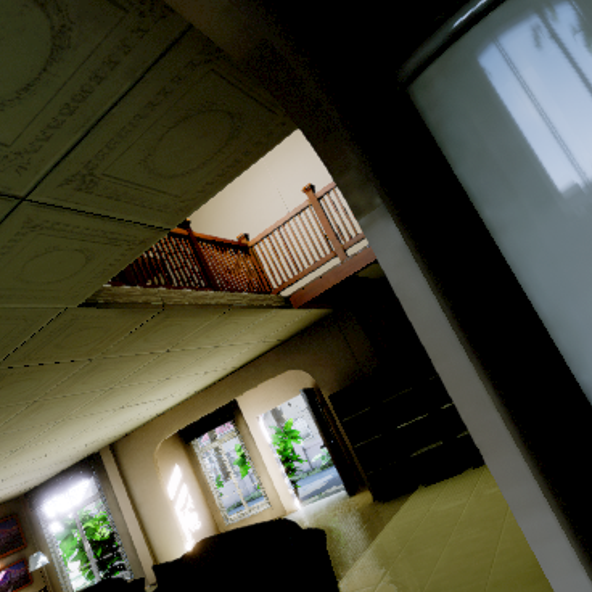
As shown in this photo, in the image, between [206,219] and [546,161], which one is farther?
[206,219]

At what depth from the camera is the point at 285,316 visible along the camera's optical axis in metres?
6.73

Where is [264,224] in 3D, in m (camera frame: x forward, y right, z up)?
(8.59, -0.53, 1.16)

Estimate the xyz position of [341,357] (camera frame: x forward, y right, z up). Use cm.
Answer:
(789, 69, -97)

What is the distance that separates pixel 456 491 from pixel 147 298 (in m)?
4.15

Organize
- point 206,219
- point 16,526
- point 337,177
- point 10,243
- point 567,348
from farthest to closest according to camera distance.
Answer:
point 16,526, point 206,219, point 10,243, point 337,177, point 567,348

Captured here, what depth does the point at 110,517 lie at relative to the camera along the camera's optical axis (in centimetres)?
1005

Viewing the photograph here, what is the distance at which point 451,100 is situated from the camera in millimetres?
1576

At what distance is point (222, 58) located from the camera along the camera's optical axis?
2136mm

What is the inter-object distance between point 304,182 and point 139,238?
543cm

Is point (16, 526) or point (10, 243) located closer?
point (10, 243)

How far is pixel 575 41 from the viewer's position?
4.62ft

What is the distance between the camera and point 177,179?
9.05ft

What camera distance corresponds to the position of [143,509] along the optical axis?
9647 mm

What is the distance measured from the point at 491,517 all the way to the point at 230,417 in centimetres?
748

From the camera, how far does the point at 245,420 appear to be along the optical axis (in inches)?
438

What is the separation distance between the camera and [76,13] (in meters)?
1.67

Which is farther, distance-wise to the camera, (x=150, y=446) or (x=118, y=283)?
(x=150, y=446)

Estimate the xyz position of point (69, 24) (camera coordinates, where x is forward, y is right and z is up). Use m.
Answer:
(1.70, -0.73, 0.86)

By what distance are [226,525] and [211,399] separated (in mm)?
4022

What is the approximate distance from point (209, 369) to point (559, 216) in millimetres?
6728

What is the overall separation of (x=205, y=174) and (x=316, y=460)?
848 inches

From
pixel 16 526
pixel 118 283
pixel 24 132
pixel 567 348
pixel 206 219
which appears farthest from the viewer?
pixel 16 526
